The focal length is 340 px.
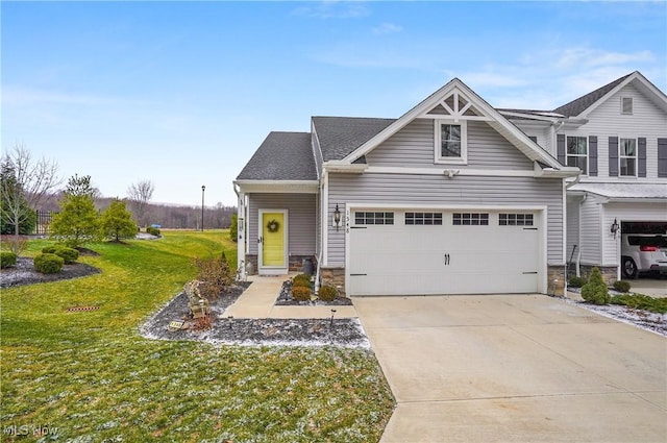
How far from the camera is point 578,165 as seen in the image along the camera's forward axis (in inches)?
487

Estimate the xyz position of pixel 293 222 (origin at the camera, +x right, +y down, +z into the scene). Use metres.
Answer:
(-1.54, 0.04, 13.05)

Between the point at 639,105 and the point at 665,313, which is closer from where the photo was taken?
the point at 665,313

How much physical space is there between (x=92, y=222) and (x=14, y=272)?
15.6 ft

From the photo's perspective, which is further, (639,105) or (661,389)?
(639,105)

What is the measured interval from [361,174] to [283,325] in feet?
14.6

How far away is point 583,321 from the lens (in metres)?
7.00

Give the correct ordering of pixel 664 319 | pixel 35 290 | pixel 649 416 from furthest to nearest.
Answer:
pixel 35 290
pixel 664 319
pixel 649 416

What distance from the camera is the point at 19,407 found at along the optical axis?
3590mm

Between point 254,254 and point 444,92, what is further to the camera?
point 254,254

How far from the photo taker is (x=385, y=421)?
11.0 ft

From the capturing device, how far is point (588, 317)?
7.30 meters

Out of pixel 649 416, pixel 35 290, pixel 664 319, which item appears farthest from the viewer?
pixel 35 290

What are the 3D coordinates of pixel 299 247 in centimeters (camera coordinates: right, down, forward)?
(-131, 100, 1309)

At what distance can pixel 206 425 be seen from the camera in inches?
126

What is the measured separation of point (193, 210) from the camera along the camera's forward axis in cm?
5559

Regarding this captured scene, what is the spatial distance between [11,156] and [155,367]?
16.3 m

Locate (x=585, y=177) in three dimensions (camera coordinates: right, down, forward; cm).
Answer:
(916, -159, 1235)

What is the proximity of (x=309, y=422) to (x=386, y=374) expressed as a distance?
1445mm

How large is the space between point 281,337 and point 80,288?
723cm

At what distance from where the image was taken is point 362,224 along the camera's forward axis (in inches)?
360

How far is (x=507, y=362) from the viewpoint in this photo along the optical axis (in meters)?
4.89

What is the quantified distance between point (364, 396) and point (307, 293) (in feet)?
15.7
